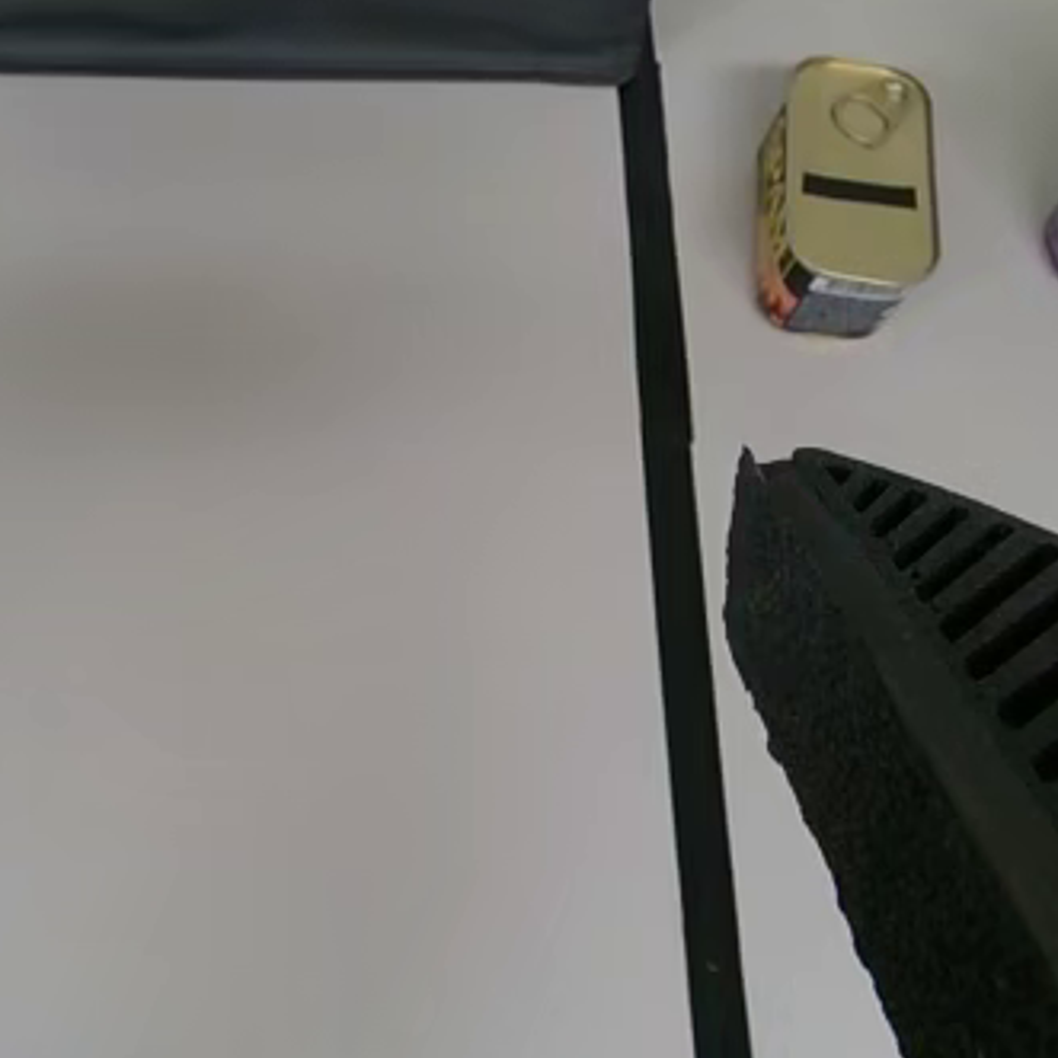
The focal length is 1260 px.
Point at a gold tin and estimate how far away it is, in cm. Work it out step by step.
Pixel: (845, 193)
Edges: (848, 62), (848, 337)
Size in the image = 337 - 62 = 275 px
Real size ≈ 10.7 cm
Depth = focal length * real size / size in the image = 1260 * 10.7 / 275 = 49.0 cm
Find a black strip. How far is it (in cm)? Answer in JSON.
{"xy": [723, 1056], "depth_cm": 38.7}
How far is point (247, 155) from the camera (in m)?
0.53
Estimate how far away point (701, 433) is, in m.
0.47
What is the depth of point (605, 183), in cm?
52.0
